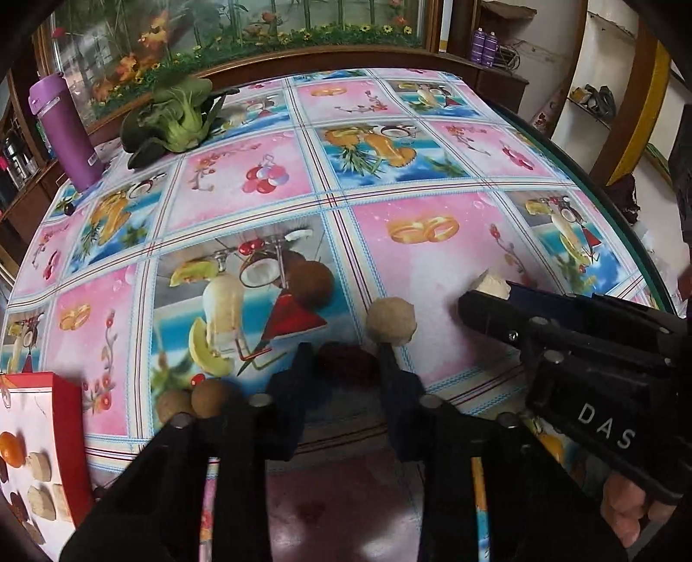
point <321, 87> depth estimate ... 32.5 cm
point <255, 421> camera range ... 6.9 cm
camera depth of point <205, 222> ... 17.9 cm
point <151, 432> distance from viewpoint ... 10.0 cm
which farther point <249, 277> vs point <456, 431> ... point <249, 277>
distance camera to point <221, 223> ... 17.8 cm
